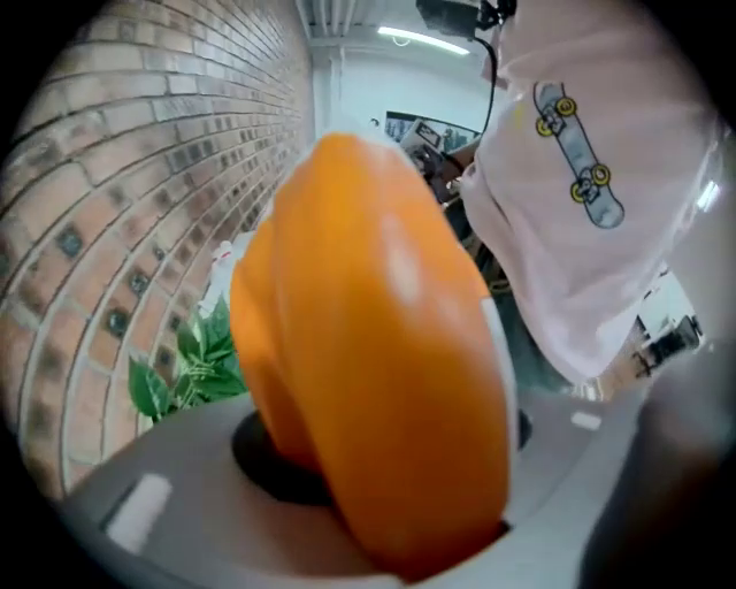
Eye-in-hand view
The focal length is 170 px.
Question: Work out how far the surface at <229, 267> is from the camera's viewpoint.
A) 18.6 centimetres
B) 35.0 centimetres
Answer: B

